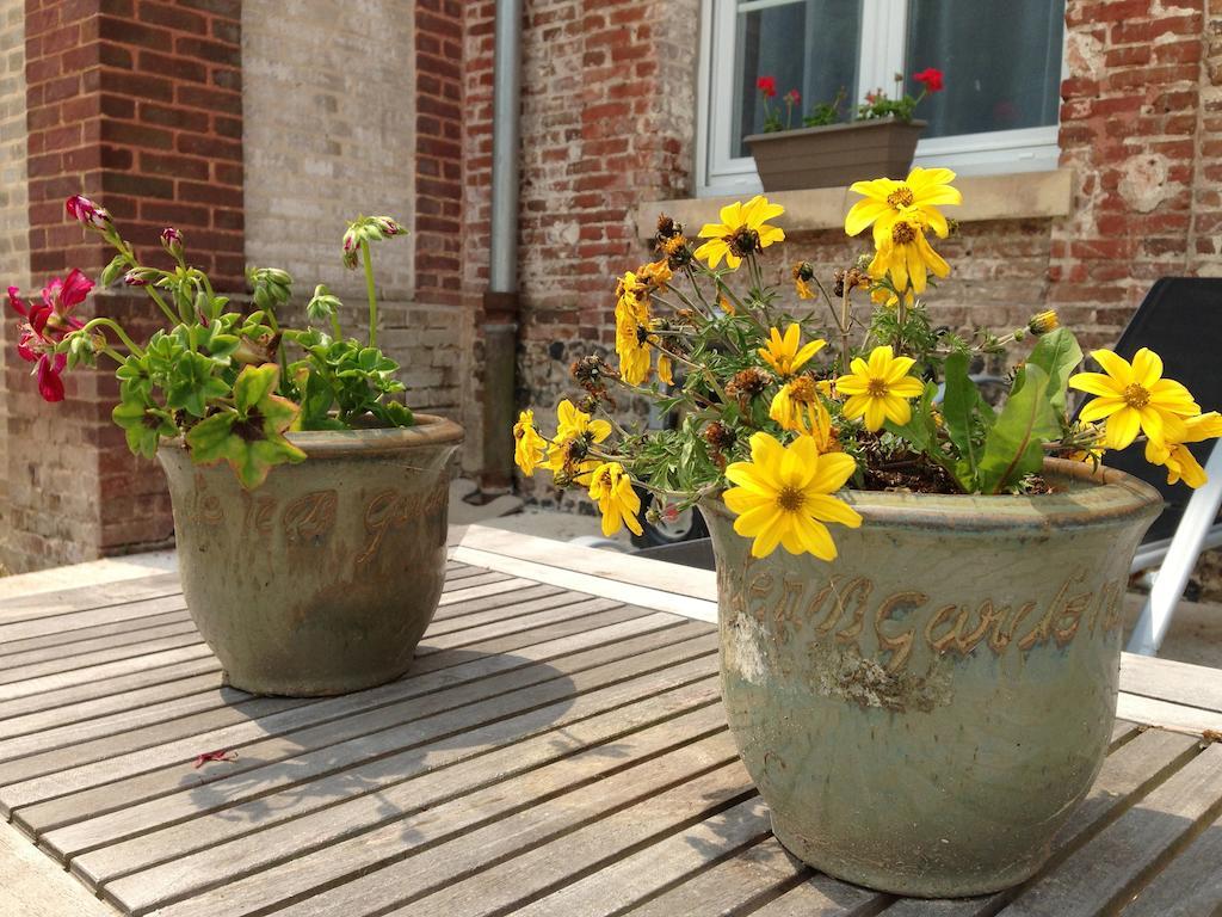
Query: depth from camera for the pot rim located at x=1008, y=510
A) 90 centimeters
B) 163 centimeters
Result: A
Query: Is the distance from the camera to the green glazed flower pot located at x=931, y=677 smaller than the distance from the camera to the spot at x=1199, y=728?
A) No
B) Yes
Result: B
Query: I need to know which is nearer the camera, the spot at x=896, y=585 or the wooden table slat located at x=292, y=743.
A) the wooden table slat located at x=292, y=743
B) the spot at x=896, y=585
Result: B
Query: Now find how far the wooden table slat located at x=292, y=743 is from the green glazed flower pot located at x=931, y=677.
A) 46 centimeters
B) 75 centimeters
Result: A
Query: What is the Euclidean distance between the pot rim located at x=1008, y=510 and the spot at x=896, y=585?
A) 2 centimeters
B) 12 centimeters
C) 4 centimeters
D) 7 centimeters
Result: D
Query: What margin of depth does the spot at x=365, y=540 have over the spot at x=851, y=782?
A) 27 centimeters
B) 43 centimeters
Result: A
